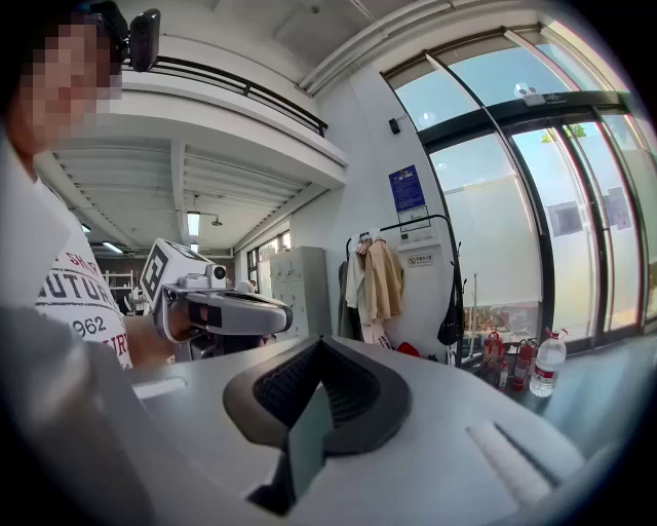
For my depth test, please say which of the point at (x=406, y=181) and the point at (x=216, y=241) is the farther object. Answer: point at (x=216, y=241)
What depth does the camera see the point at (x=323, y=321) at? Measure in feet. Answer: 6.8
what's the gap in depth from the point at (x=293, y=140) to the point at (x=300, y=225)
Measure in feet. Answer: 4.1
The point at (x=197, y=165) is how far from the camera? Measure in feet. Answer: 4.7
distance from camera to the point at (x=362, y=245)? Measure in feet. Answer: 4.8
Please compute the straight-line distance between the point at (x=362, y=245) and the point at (x=323, y=321). Measure in feet. Answer: 4.1
Work out how far the point at (x=216, y=241) is from the point at (x=197, y=165). Measure in feet. Answer: 12.3
